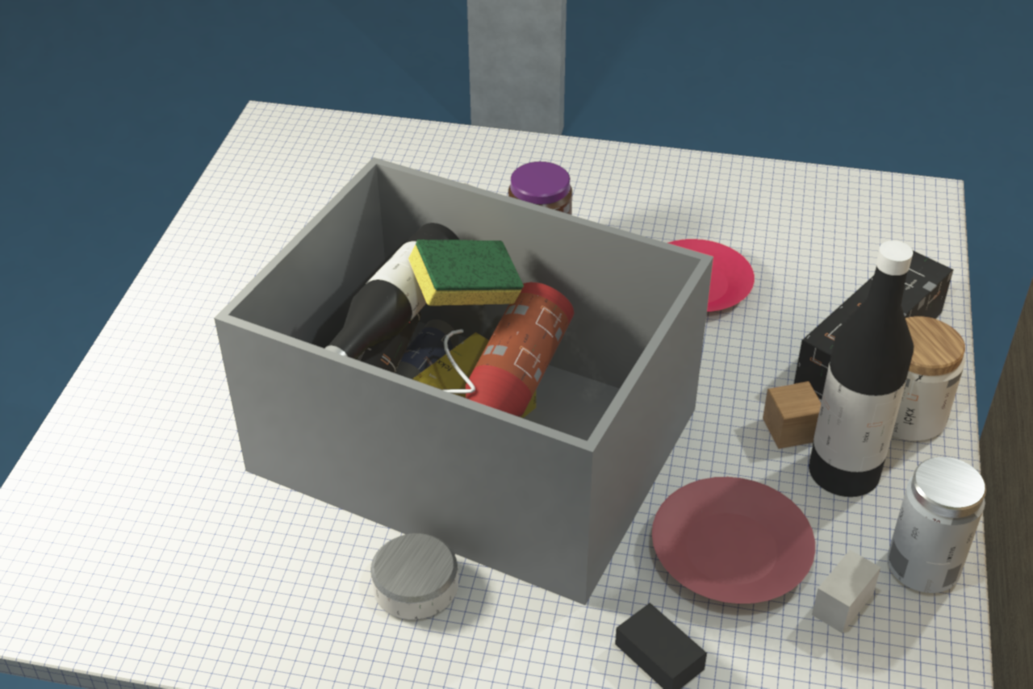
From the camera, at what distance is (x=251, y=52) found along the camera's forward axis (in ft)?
12.391

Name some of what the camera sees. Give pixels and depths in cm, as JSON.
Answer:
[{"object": "jar", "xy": [936, 524], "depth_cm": 126.9}]

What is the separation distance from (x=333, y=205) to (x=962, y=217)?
2.788ft

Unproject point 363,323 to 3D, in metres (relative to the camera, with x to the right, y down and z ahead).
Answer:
(-0.154, -0.021, 1.371)

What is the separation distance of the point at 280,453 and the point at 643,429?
378mm

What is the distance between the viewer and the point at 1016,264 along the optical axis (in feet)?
10.105

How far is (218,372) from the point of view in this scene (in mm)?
1577

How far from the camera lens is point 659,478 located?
145.3 centimetres

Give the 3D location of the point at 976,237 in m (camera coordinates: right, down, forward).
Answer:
(1.063, -0.247, 3.152)

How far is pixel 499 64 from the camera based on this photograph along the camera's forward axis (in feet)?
10.904

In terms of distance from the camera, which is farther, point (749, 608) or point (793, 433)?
point (793, 433)

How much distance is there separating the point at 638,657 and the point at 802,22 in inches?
116.68

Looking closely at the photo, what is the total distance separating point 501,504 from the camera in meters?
1.291

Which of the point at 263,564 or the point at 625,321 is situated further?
the point at 625,321

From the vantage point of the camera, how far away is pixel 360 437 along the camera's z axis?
1.328 meters

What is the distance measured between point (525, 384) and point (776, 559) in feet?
1.010

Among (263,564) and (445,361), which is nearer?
(263,564)

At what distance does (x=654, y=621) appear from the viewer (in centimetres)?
128.3
